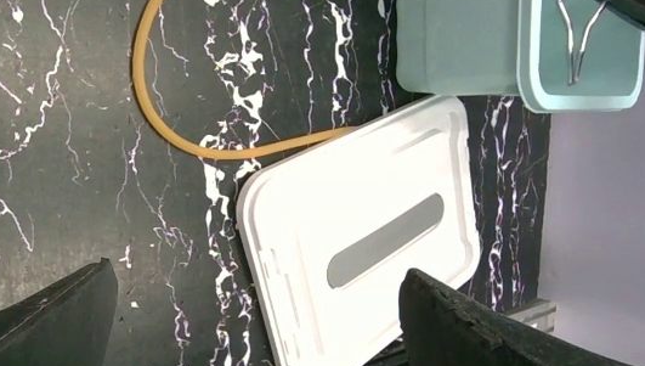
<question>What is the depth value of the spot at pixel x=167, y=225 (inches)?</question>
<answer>Around 14.3 inches</answer>
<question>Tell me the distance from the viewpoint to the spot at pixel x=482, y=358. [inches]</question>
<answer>Around 3.7 inches</answer>
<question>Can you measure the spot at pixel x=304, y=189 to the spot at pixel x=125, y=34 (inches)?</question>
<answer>Around 7.0 inches</answer>
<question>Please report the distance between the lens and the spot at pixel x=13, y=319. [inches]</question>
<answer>Around 3.6 inches</answer>
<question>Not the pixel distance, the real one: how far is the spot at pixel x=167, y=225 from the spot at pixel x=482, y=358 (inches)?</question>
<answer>Around 12.0 inches</answer>
